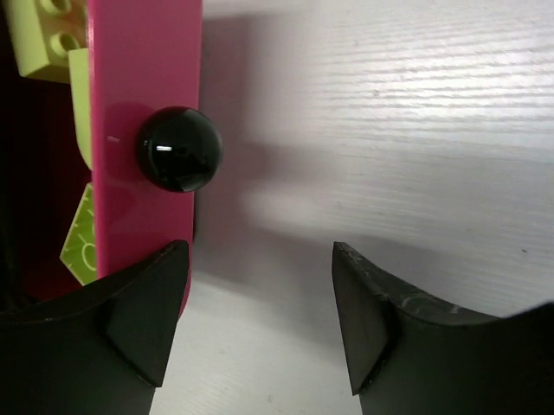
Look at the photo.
Q1. Width of the black knob please. I need it in centimeters. Number only.
A1. 3.4

Q2. What is the distance between the camera and the black knob? I need it in centimeters. Number only.
A2. 12.7

